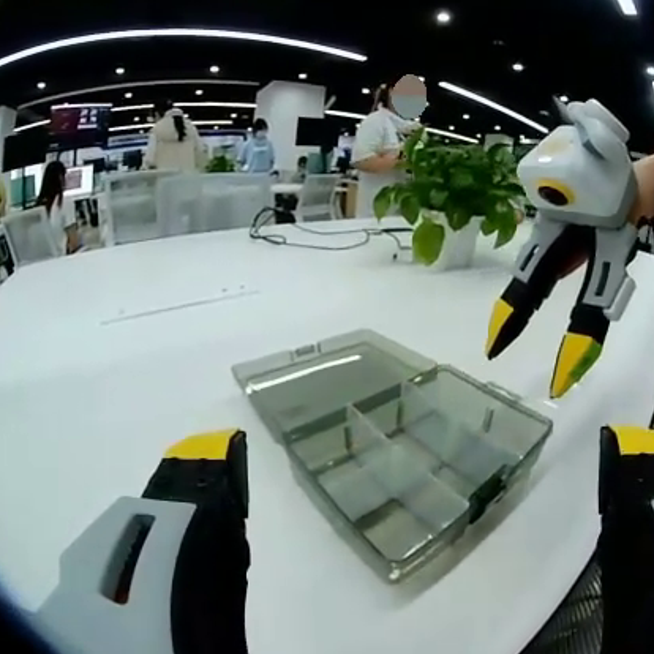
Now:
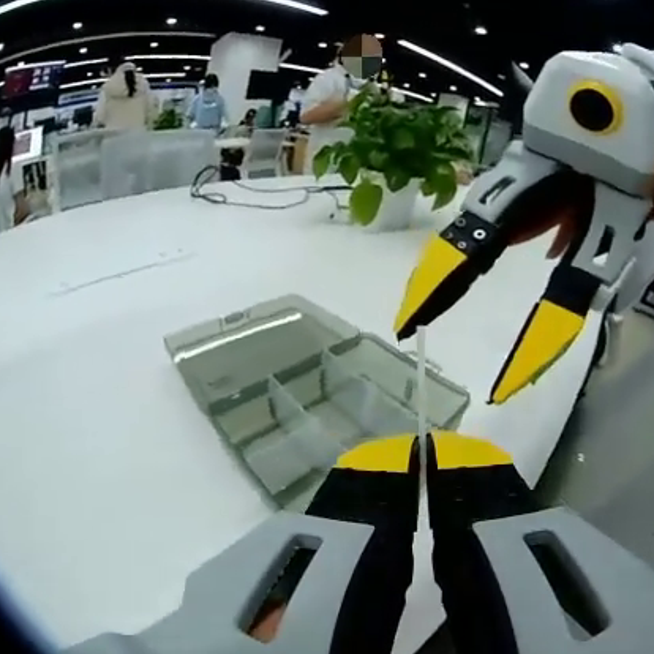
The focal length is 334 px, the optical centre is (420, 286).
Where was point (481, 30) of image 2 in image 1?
[518, 66]
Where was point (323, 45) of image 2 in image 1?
[365, 90]
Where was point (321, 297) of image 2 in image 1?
[393, 333]
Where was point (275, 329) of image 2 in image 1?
[349, 363]
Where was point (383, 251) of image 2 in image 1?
[448, 289]
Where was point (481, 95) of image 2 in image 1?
[525, 133]
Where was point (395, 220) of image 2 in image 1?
[459, 259]
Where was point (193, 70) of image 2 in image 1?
[240, 117]
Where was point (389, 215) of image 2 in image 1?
[452, 254]
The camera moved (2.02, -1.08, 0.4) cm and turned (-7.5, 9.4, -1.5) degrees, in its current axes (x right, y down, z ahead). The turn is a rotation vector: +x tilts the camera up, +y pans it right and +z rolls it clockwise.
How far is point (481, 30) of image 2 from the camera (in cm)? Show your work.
Match in image 1: (518, 66)
Lens distortion: too large to triangulate
Depth by eye ~ 368.5 cm
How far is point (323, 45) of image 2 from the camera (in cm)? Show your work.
Match in image 1: (365, 90)
Lens distortion: too large to triangulate
Depth by eye ~ 458.6 cm
